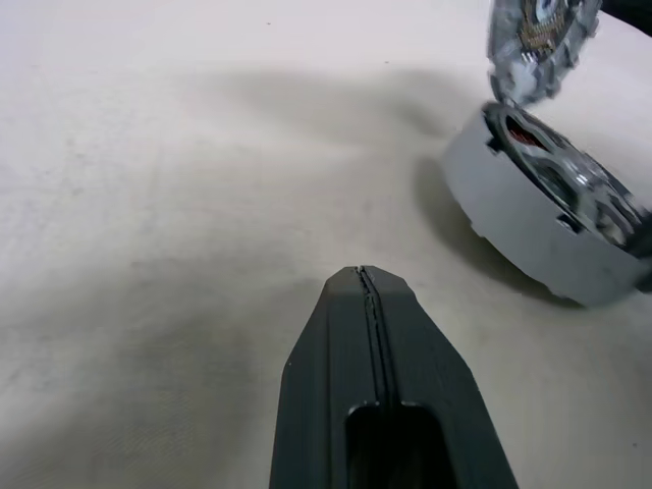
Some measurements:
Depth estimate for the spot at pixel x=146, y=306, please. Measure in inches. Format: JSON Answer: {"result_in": 4.5}
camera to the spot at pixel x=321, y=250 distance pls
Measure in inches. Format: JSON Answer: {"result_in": 5.7}
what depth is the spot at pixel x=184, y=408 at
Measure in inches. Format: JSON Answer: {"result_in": 3.9}
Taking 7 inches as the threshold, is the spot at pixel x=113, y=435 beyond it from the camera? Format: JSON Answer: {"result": false}
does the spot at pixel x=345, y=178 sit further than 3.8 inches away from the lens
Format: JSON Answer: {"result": true}
